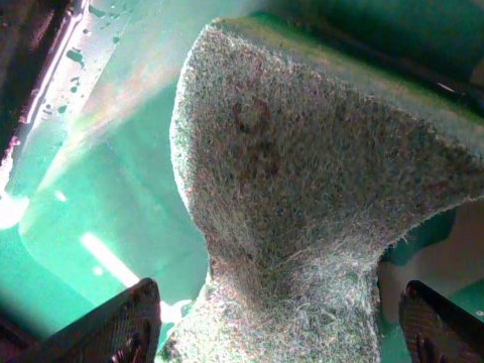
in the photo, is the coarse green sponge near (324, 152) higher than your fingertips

Yes.

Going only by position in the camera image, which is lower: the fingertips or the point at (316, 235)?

The fingertips are lower in the camera image.

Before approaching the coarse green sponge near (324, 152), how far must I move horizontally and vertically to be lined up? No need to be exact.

Jog 9 millimeters right and 50 millimeters up.

